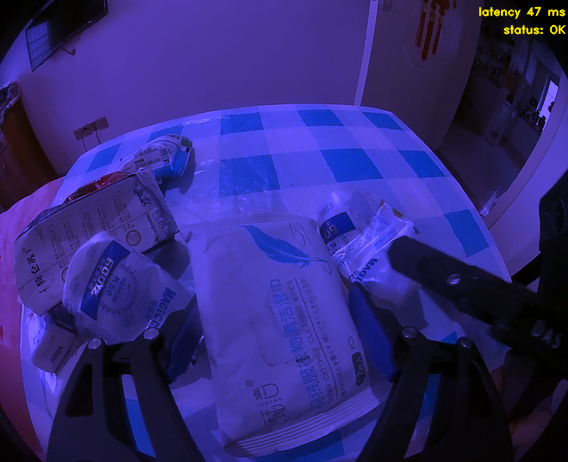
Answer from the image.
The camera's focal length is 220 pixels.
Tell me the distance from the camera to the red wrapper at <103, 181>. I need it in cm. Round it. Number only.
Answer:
12
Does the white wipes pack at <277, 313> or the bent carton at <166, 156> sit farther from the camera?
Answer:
bent carton
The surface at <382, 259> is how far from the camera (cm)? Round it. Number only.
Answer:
12
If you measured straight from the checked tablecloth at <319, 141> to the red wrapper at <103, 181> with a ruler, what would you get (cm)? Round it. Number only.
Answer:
23
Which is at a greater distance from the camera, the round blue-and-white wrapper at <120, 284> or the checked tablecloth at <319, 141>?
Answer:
checked tablecloth
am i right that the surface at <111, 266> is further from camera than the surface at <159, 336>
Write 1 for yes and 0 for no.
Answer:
1
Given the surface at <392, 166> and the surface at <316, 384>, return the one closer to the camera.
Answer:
surface at <316, 384>
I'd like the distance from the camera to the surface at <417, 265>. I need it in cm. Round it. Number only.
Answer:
9
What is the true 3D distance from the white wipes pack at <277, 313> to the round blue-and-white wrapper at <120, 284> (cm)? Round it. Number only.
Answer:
9
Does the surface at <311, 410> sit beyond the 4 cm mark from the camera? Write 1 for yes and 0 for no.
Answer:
1
